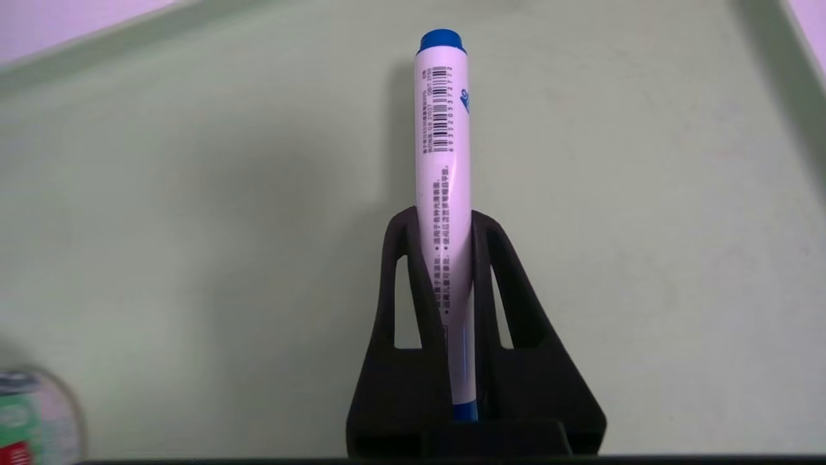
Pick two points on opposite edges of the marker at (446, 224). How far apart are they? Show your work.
Actual span ≈ 1.4 cm
Edges: (420, 225), (470, 224)
Span in pixels = sqrt((470 - 420)^2 + (225 - 224)^2) = 50 px
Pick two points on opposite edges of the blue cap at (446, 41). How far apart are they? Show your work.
Actual span ≈ 1.1 cm
Edges: (421, 41), (461, 41)
Span in pixels = 461 - 421 = 40 px
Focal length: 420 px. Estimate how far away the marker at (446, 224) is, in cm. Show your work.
Depth = focal length * actual span / span in pixels = 420 * 1.4 / 50 = 11.8 cm
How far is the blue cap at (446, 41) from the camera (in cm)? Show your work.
Depth = focal length * actual span / span in pixels = 420 * 1.1 / 40 = 11.6 cm
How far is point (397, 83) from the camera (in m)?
0.162
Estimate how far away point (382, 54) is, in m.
0.165
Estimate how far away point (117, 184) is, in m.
0.168
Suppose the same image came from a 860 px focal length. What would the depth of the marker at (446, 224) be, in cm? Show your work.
Depth = focal length * actual span / span in pixels = 860 * 1.4 / 50 = 24.1 cm
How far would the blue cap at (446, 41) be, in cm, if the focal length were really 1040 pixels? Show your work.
Depth = focal length * actual span / span in pixels = 1040 * 1.1 / 40 = 28.6 cm
